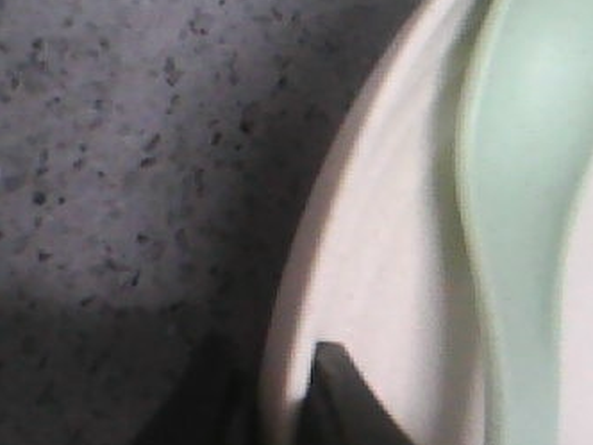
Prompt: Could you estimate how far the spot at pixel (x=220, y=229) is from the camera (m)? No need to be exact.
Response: approx. 0.14 m

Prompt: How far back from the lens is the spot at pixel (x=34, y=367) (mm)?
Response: approx. 124 mm

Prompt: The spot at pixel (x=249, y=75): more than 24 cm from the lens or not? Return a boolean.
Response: false

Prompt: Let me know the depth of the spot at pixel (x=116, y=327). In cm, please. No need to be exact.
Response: approx. 13 cm

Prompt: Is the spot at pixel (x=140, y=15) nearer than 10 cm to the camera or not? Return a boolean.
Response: false

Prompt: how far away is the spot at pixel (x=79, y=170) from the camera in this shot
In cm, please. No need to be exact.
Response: approx. 13 cm

